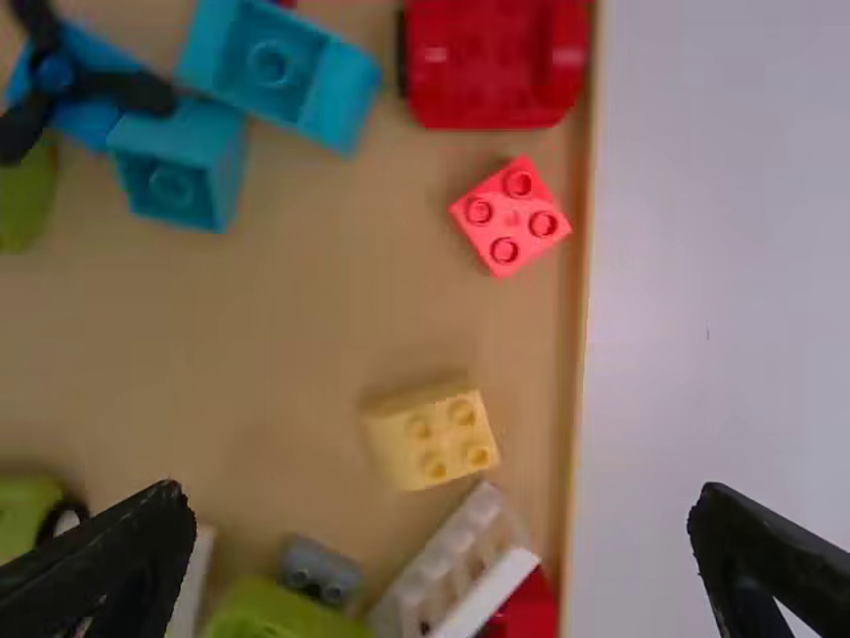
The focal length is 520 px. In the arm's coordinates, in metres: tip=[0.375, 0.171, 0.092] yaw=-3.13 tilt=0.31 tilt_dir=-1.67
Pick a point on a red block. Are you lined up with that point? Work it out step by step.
Red block: pixel (513, 215)
Going straight down, the gripper lands at: (427, 367)
Offset right in the image ≈ 0.030 m
Offset up in the image ≈ 0.059 m
Image right, in the arm's axes = (cos(yaw), sin(yaw)) = (cos(-3.13), sin(-3.13)) = (-1.000, -0.012)
Image up, in the arm's axes = (-sin(yaw), cos(yaw)) = (0.012, -1.000)
Move = offset right × image right + offset up × image up = 0.030 × (-1.000, -0.012) + 0.059 × (0.012, -1.000) = (-0.029, -0.059) m
Target = tip + move = (0.375, 0.171) + (-0.029, -0.059) = (0.346, 0.112) m
Length of the move = √((-0.029)² + (-0.059)²) = 0.066 m
Lined up (within 0.02 m)? 0.066 ≥ 0.02, so no
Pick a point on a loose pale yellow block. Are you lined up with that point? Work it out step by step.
Loose pale yellow block: pixel (433, 435)
Going straight down, the gripper lands at: (427, 367)
Offset right in the image ≈ 0.002 m
Offset up in the image ≈ -0.022 m
Image right, in the arm's axes = (cos(yaw), sin(yaw)) = (cos(-3.13), sin(-3.13)) = (-1.000, -0.012)
Image up, in the arm's axes = (-sin(yaw), cos(yaw)) = (0.012, -1.000)
Move = offset right × image right + offset up × image up = 0.002 × (-1.000, -0.012) + (-0.022) × (0.012, -1.000) = (-0.002, 0.022) m
Target = tip + move = (0.375, 0.171) + (-0.002, 0.022) = (0.373, 0.193) m
Length of the move = √((-0.002)² + 0.022²) = 0.022 m
Lined up (within 0.02 m)? 0.022 ≥ 0.02, so no
